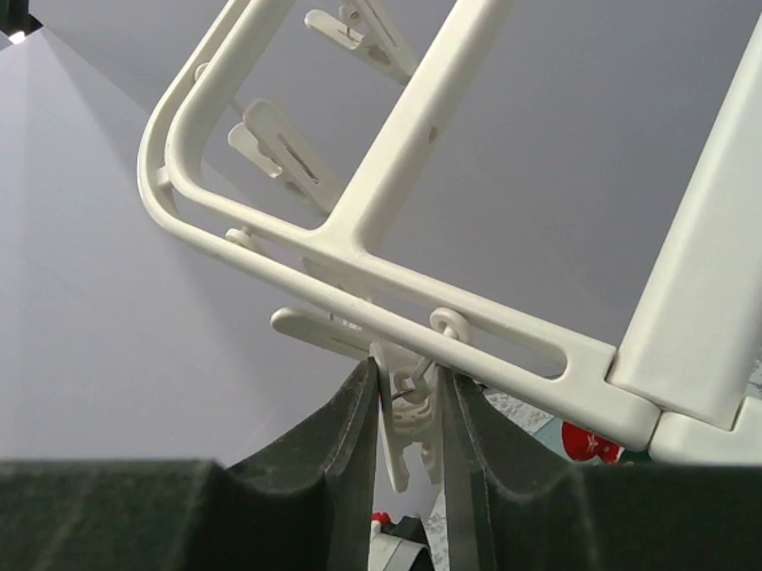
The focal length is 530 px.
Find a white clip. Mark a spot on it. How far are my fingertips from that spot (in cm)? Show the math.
Where the fingertips would meet: at (410, 374), depth ≈ 14.9 cm
White clip: at (383, 48), depth ≈ 22.3 cm
Ahead = object depth - fingertip depth = 22.3 - 14.9 = 7.4 cm
Right of the fingertips ≈ -1.2 cm
Down from the fingertips ≈ -13.0 cm
Distance = sqrt(ahead^2 + right^2 + down^2) = sqrt(7.4^2 + (-1.2)^2 + (-13.0)^2) = 15.0 cm
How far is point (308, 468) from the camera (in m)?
0.076
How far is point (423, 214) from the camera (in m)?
0.776
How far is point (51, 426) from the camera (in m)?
0.658
